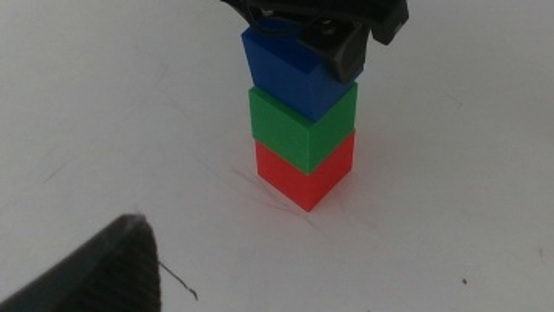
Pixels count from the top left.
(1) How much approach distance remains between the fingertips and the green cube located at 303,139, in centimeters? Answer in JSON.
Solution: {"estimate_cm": 30}
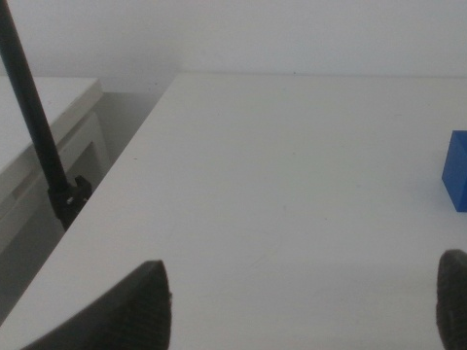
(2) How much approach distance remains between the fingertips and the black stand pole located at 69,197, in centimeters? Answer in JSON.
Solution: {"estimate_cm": 32}
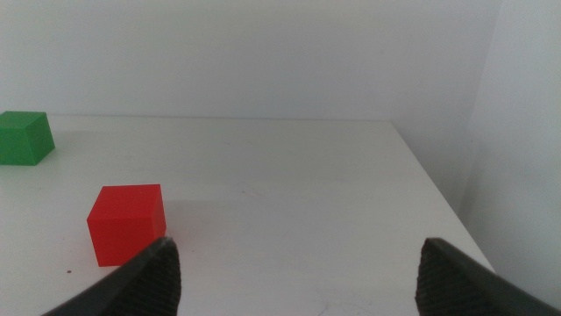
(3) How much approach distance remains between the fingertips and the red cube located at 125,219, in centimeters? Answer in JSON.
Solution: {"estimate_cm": 19}
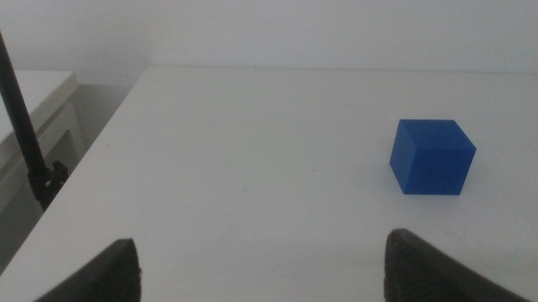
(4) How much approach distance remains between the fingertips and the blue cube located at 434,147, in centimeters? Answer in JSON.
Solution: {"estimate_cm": 21}
